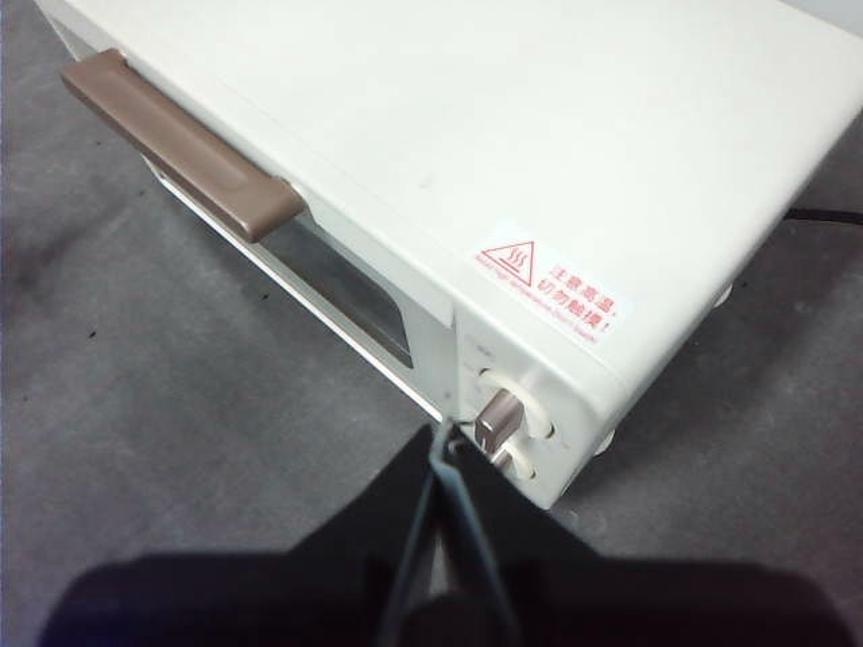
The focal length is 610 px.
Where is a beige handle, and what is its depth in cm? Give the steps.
Location: (250, 201)
Edges: (160, 168), (197, 121)
Apparent span = √((197 - 160)² + (168 - 121)²) = 60 px
Real span ≈ 2.5 cm
Distance = focal length × real span / apparent span = 610 × 2.5 / 60 = 25.4 cm
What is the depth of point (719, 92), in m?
0.250
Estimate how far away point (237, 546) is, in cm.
36.0
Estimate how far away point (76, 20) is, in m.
0.288
